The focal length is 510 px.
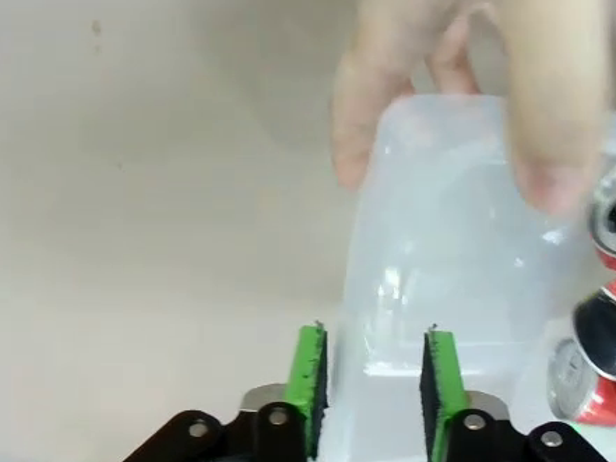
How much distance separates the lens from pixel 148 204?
340 millimetres

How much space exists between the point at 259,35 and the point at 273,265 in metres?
0.17

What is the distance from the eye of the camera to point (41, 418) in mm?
426

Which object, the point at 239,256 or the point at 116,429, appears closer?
the point at 239,256

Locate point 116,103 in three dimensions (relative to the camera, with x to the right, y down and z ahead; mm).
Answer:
(-123, -81, 303)

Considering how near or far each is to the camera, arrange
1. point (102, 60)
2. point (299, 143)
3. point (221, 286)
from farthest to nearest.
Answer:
1. point (221, 286)
2. point (299, 143)
3. point (102, 60)

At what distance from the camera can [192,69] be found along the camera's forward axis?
11.80 inches

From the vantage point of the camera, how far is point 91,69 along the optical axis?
0.29 metres

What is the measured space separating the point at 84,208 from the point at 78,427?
241 mm

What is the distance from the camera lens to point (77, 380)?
0.41 meters

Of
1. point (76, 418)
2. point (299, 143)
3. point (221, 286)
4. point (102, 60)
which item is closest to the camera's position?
point (102, 60)

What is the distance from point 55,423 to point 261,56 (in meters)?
0.39

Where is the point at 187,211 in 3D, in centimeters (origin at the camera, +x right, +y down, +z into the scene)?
(-8.4, -1.4, 34.6)

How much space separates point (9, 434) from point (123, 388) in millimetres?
166

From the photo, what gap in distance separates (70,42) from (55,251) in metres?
0.15

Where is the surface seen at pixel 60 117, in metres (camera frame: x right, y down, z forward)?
(-0.163, -0.074, 0.302)

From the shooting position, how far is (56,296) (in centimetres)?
36.6

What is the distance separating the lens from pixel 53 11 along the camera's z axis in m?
0.27

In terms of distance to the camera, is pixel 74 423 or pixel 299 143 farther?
pixel 74 423

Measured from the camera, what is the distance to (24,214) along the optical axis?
0.33 metres

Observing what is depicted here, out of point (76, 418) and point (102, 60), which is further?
point (76, 418)

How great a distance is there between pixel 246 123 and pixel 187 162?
47mm

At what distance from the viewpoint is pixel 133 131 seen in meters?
0.31
